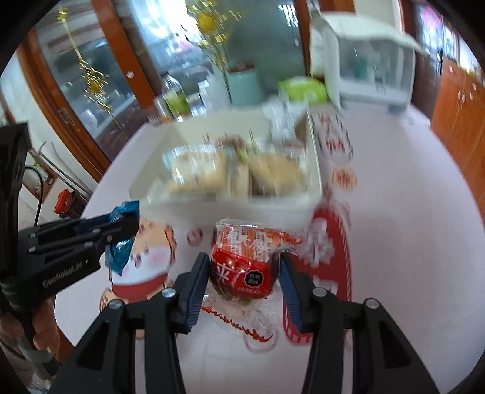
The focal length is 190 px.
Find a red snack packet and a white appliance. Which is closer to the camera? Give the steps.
Red snack packet: pixel (245, 268), depth ≈ 9.7 cm
White appliance: pixel (361, 74), depth ≈ 30.3 cm
Compare the depths: 9.7 < 30.3
Closer to the camera: red snack packet
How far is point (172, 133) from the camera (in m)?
0.396
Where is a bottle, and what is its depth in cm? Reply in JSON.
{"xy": [172, 92], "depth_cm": 51.8}
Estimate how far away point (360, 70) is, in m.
0.297
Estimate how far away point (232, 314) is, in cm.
22.0
